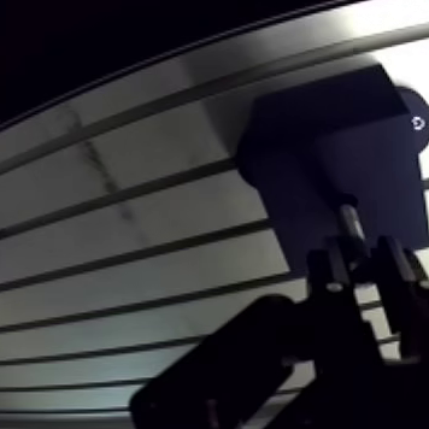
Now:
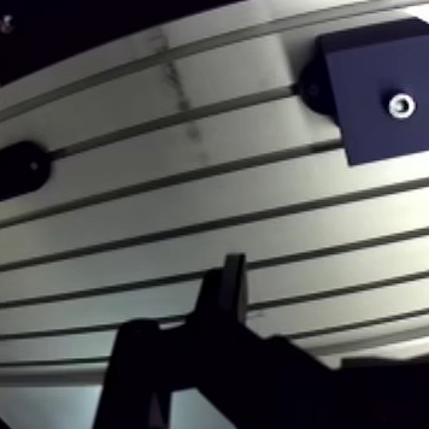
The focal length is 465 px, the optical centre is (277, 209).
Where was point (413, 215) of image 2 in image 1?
hidden
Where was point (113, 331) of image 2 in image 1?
[89, 389]
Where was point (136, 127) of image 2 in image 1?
[68, 207]
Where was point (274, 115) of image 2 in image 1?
[214, 190]
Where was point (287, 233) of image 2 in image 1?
hidden
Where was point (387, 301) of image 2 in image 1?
hidden
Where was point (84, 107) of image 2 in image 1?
[10, 191]
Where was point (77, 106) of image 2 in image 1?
[3, 190]
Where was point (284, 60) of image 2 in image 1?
[216, 132]
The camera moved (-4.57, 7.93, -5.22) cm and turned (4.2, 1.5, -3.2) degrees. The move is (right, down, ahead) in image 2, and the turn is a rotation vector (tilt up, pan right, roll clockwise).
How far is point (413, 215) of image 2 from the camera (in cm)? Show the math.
In image 1: hidden, so can't triangulate
Depth by eye ≈ 38.8 cm
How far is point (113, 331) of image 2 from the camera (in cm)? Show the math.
In image 1: (89, 389)
Lens distortion: too large to triangulate
Depth by eye ≈ 47.2 cm
